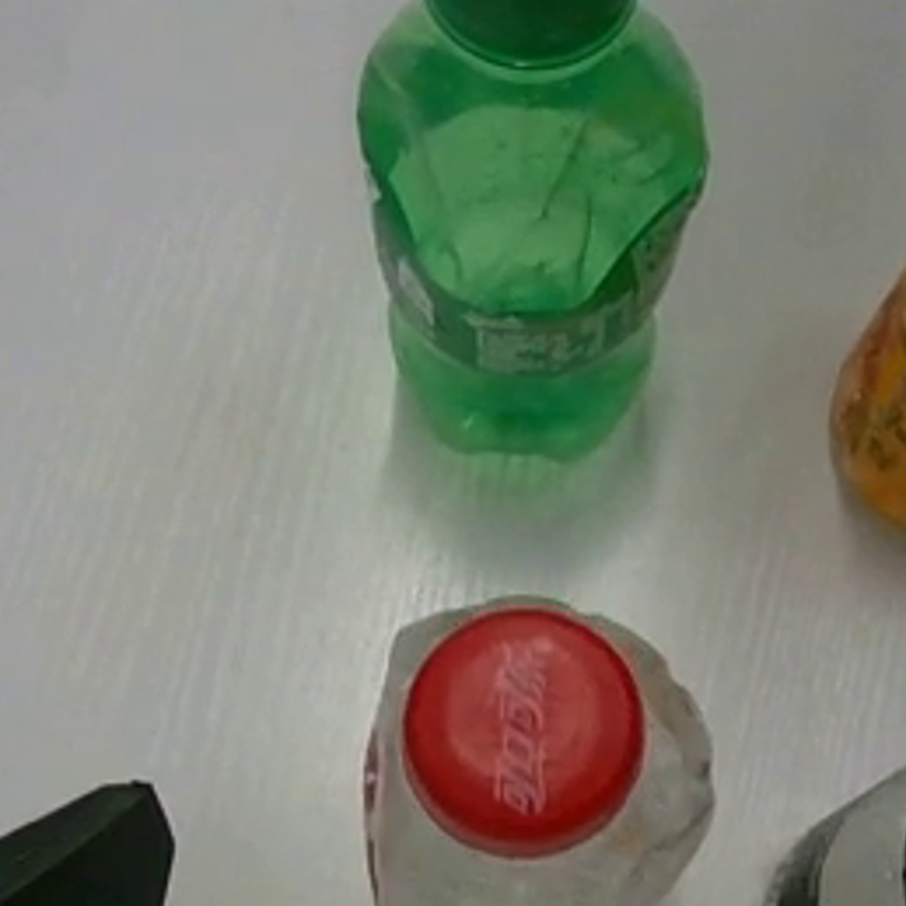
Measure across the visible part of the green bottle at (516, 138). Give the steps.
Actual size ~ 6.1 cm
Opposite edges: (364, 162), (699, 110)
Size in the image = sqrt((699 - 364)**2 + (162 - 110)**2) = 339 px
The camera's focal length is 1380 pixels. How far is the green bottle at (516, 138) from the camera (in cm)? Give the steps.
Depth = focal length * actual size / size in the image = 1380 * 6.1 / 339 = 24.8 cm
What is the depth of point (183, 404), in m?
0.335
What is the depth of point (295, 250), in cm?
34.6
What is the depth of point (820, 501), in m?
0.338
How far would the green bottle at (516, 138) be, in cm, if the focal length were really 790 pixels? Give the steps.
Depth = focal length * actual size / size in the image = 790 * 6.1 / 339 = 14.2 cm
